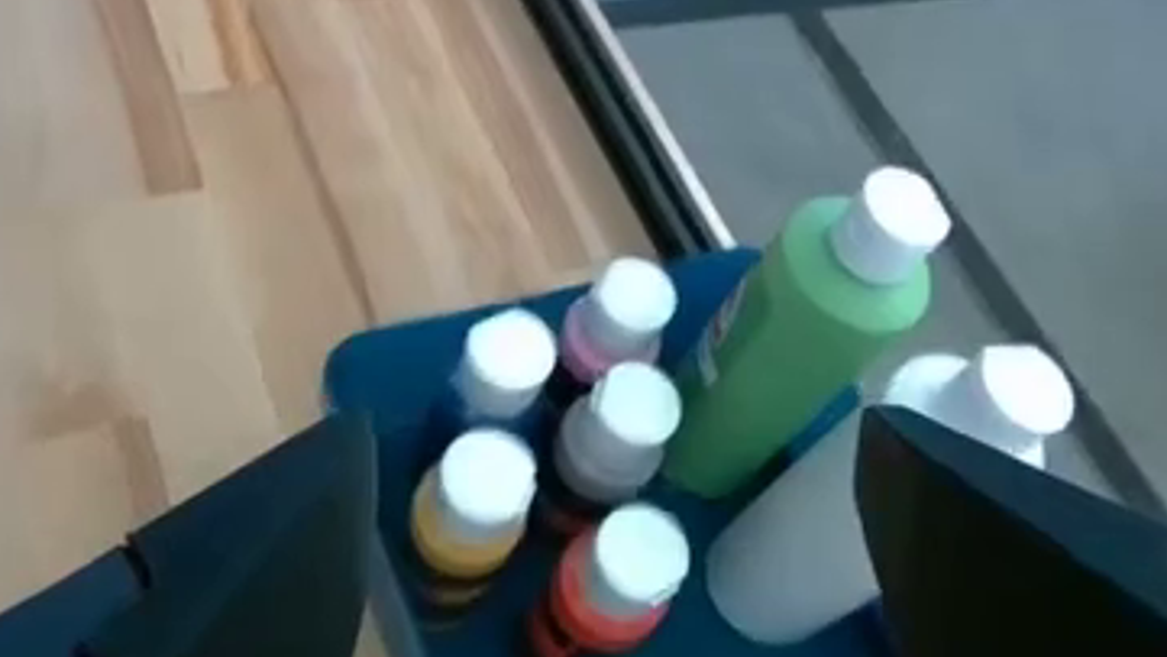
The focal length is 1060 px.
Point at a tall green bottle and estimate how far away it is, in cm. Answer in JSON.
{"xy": [829, 296], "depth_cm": 30.9}
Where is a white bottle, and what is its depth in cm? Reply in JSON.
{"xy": [787, 577], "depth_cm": 35.2}
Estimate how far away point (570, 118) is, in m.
0.514
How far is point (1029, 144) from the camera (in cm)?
195.9
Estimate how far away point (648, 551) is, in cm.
28.9
